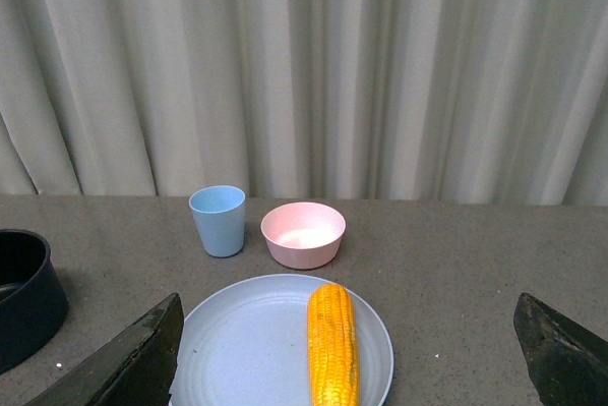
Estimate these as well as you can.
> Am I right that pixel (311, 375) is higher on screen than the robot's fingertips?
No.
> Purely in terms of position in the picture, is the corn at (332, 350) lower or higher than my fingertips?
Lower.
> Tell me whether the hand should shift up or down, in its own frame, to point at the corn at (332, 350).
Down.
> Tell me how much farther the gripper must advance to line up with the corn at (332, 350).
18.4 centimetres.
